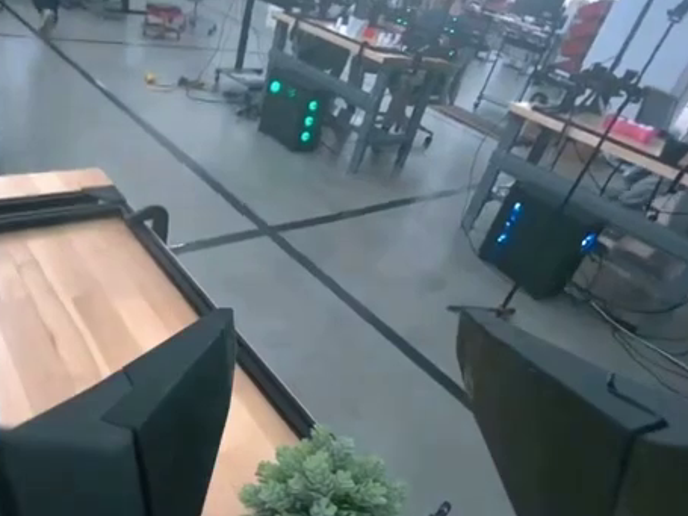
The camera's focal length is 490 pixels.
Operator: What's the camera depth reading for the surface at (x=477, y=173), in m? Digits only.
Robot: 4.57
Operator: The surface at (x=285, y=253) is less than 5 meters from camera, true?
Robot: yes
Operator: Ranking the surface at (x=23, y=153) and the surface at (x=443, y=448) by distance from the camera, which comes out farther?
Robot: surface at (x=23, y=153)
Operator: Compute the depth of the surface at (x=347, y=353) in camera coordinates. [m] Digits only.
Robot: 2.11
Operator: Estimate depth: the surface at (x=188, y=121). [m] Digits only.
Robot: 3.82
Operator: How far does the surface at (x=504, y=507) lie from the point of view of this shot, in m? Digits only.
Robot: 1.71
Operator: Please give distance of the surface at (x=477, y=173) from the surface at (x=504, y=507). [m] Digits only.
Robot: 3.34
